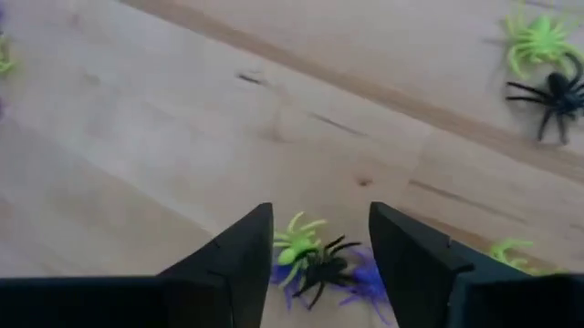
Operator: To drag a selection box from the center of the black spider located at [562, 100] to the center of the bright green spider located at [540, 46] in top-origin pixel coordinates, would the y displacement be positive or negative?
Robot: Negative.
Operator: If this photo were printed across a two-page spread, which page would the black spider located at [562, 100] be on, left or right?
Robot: Right.
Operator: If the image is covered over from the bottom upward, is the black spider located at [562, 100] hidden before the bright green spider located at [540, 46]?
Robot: Yes.
